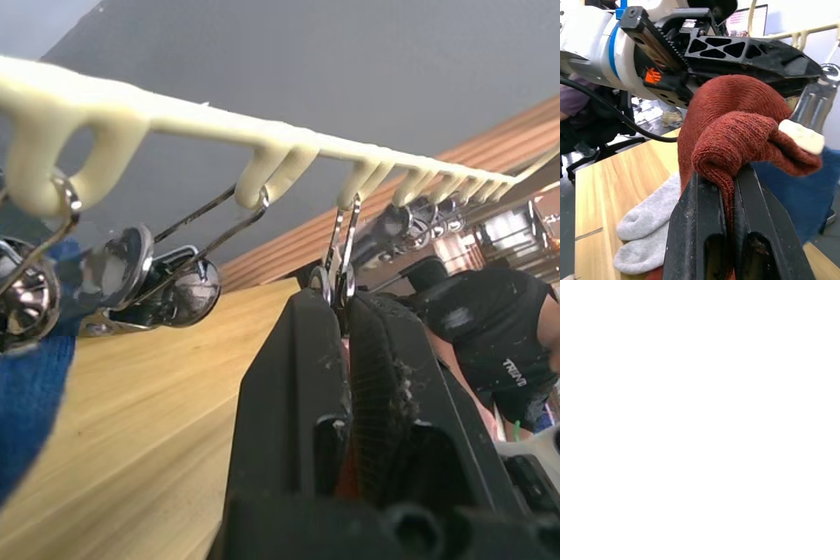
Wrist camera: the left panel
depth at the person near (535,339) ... 953 millimetres
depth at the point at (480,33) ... 547 millimetres
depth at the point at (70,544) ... 257 millimetres
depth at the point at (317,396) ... 64 millimetres
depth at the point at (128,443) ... 322 millimetres
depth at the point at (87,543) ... 266 millimetres
